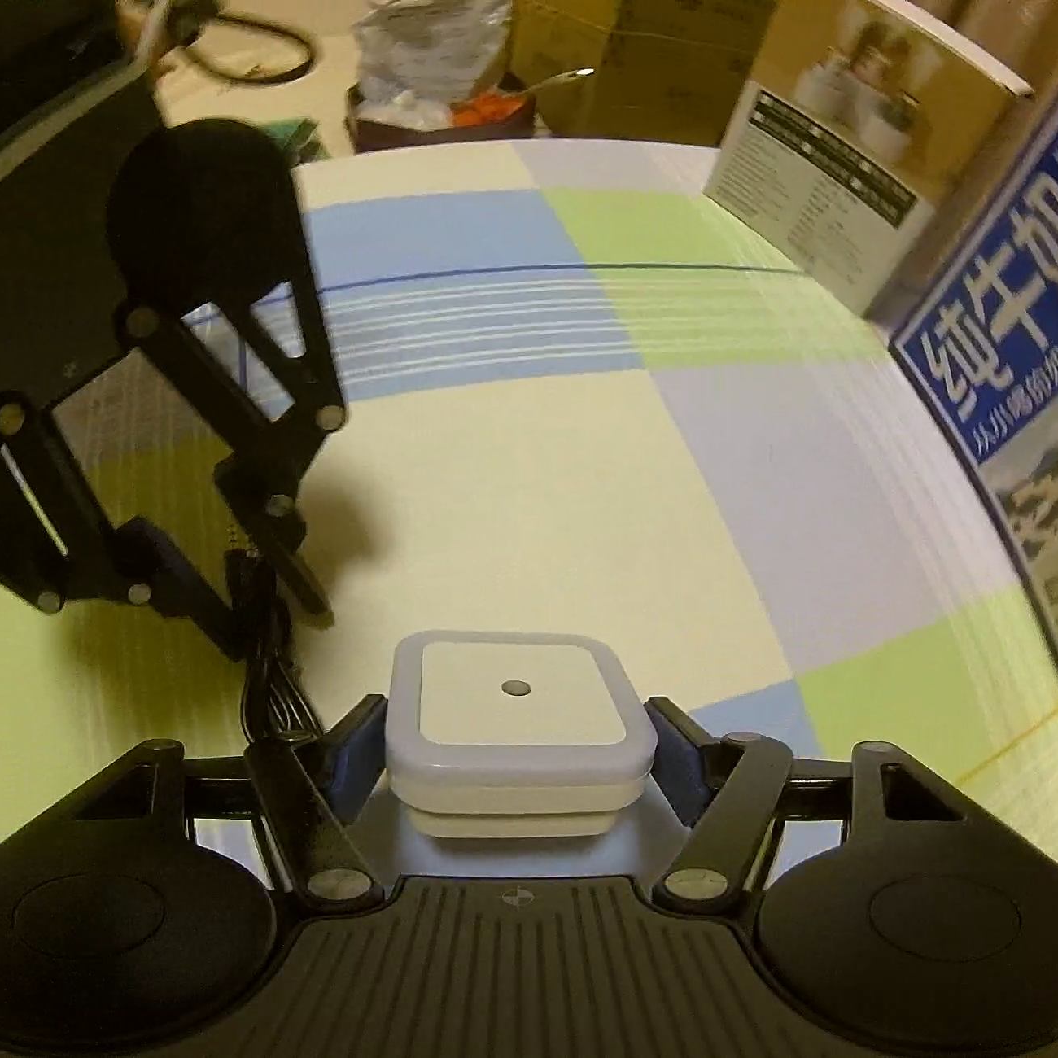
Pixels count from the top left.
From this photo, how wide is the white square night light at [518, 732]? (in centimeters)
About 5.1 centimeters.
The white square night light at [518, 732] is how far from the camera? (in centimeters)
About 11.1 centimeters.
